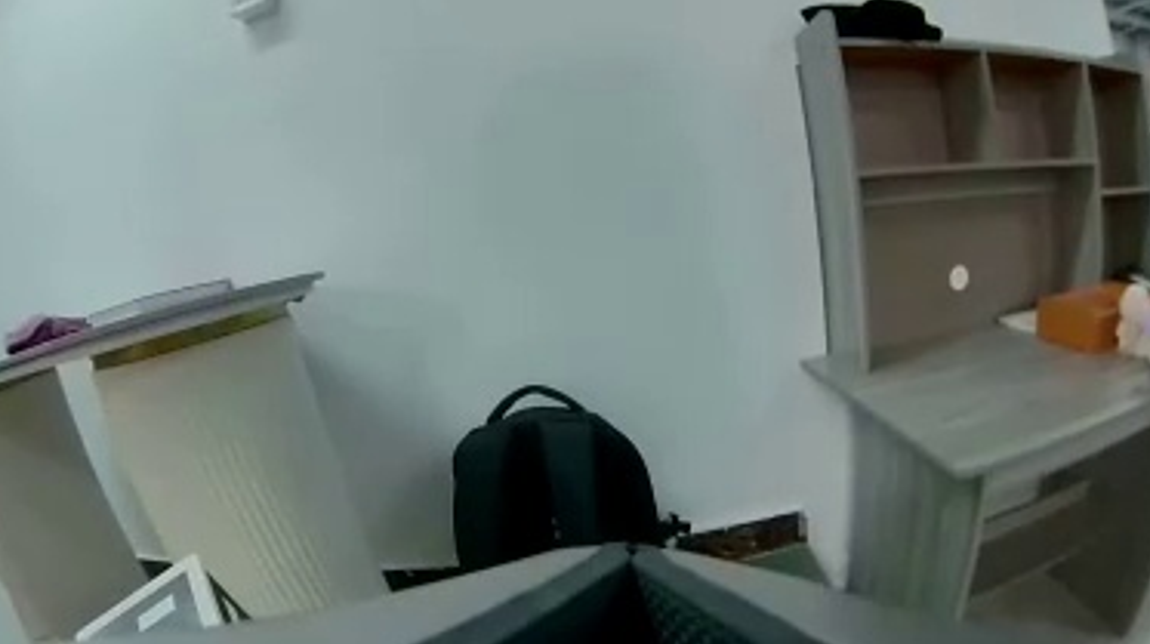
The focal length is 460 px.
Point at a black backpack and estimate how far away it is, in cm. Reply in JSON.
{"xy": [547, 476], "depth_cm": 62.4}
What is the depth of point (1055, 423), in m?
0.466
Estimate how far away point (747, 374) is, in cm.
86.0
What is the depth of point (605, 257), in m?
0.795
